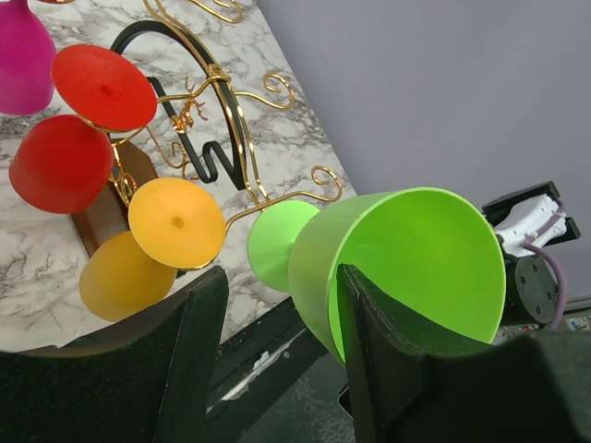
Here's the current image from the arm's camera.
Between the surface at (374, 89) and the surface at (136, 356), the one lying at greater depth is the surface at (374, 89).
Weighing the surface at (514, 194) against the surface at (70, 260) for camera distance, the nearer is the surface at (70, 260).
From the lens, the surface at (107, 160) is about 35.0 centimetres away.
